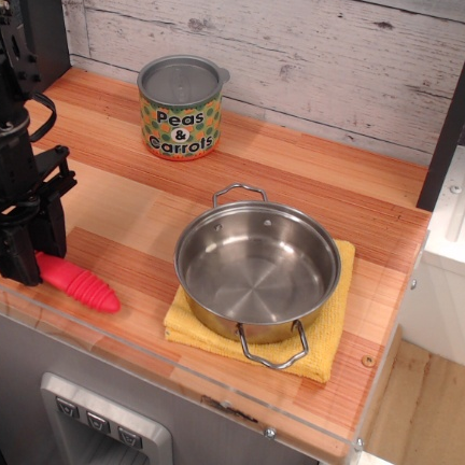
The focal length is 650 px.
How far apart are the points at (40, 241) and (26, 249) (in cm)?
3.8
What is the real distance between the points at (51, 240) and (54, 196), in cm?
3.4
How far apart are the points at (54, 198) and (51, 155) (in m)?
0.030
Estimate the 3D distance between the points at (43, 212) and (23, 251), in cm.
3.3
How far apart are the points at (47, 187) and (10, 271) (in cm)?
5.9
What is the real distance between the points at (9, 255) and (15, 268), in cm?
1.1
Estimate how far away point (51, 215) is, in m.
0.418
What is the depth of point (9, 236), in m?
0.385
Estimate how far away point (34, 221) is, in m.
0.433
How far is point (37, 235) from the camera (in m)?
0.437
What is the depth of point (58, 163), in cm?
42.1
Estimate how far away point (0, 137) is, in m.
0.360
